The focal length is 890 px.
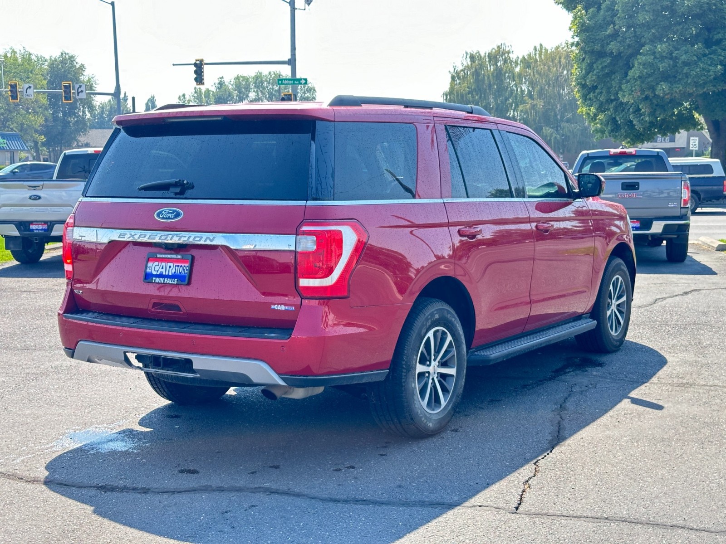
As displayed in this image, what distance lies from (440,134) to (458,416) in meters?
1.80

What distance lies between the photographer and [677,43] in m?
32.5

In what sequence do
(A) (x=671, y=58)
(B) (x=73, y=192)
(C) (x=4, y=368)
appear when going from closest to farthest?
(C) (x=4, y=368) → (B) (x=73, y=192) → (A) (x=671, y=58)

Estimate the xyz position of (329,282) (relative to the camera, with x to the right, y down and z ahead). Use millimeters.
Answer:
(-166, 53, 4422)

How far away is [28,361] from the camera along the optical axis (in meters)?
7.32

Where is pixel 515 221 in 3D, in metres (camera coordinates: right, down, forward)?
(1.02, -0.34, 5.98)

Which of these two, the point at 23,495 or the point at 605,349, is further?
the point at 605,349

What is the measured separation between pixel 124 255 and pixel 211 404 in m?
1.54

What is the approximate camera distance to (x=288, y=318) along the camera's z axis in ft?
14.7

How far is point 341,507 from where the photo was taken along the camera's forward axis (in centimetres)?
414

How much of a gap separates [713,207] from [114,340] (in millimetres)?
31527

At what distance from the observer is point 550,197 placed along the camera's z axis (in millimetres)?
6629

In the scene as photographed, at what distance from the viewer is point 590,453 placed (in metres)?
4.91

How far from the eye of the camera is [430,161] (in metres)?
5.29

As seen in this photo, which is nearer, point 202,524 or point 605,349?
point 202,524

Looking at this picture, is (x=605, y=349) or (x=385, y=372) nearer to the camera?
(x=385, y=372)

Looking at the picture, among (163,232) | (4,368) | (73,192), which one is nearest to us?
(163,232)

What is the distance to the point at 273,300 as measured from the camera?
4.48m

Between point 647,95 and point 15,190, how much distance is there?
25.8m

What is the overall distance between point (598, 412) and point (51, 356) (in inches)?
178

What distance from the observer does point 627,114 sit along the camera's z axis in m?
35.2

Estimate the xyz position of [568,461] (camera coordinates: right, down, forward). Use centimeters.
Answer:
(111, 102, 478)

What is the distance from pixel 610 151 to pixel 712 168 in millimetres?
14274
